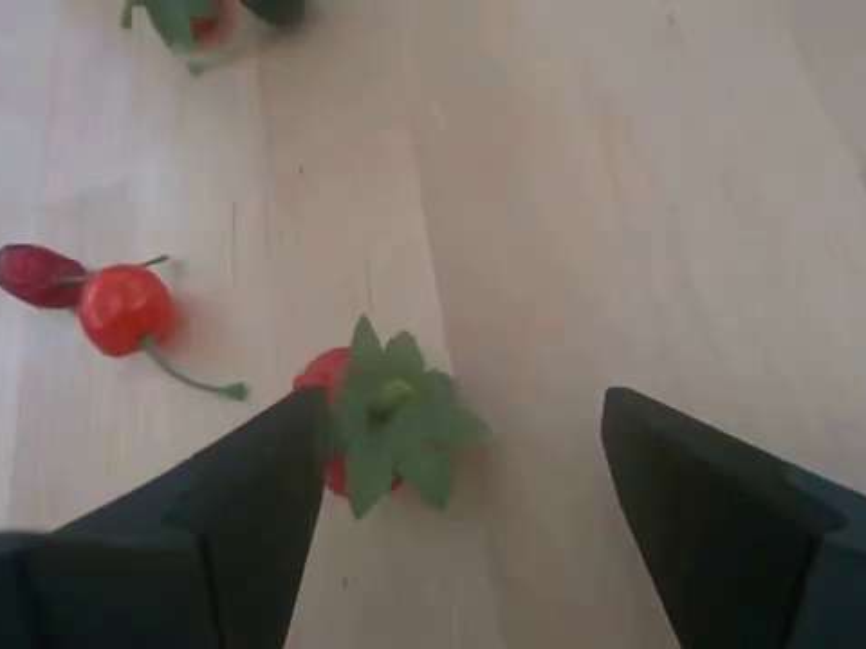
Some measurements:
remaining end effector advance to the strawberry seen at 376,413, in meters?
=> about 0.009 m
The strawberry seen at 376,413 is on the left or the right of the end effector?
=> left
